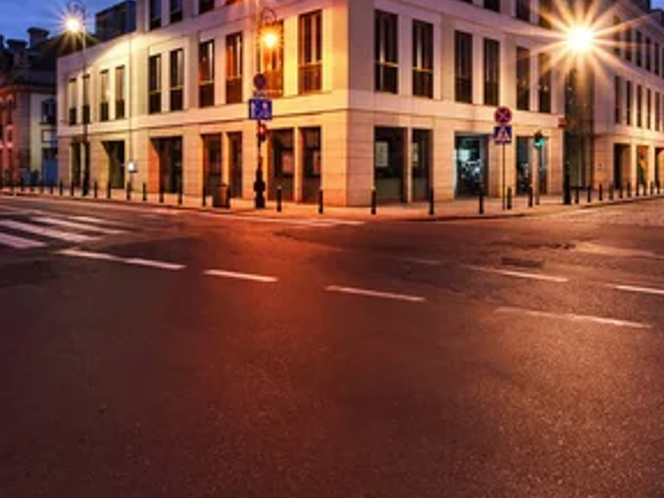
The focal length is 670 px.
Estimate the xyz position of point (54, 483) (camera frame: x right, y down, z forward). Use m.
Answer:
(-1.44, 1.19, 3.64)

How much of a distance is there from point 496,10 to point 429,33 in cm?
563

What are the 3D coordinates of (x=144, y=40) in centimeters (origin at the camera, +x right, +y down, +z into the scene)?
(-1049, -1171, 3669)

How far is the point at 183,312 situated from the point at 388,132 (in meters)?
20.8

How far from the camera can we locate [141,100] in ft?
122

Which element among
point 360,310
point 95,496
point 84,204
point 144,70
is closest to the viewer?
point 95,496

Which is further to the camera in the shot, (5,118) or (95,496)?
(5,118)

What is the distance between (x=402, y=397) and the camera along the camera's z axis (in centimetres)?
484

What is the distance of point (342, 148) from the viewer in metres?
25.4

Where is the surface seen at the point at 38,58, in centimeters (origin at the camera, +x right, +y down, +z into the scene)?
(-2504, -1632, 5624)

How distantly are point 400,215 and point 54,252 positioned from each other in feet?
39.3

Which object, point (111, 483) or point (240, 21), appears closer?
point (111, 483)

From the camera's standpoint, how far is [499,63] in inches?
1253

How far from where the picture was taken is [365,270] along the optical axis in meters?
10.5

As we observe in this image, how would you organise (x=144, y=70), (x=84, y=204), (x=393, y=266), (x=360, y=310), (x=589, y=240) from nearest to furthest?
(x=360, y=310) < (x=393, y=266) < (x=589, y=240) < (x=84, y=204) < (x=144, y=70)

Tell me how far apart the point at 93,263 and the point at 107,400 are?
6816 millimetres

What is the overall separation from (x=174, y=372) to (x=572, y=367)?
3187mm

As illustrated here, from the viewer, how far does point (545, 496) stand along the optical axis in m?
3.47

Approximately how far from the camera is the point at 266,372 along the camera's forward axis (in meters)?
5.44

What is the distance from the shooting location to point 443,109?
95.2 feet

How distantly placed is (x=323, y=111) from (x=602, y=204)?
12.7 metres

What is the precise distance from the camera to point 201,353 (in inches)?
234

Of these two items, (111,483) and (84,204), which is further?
(84,204)
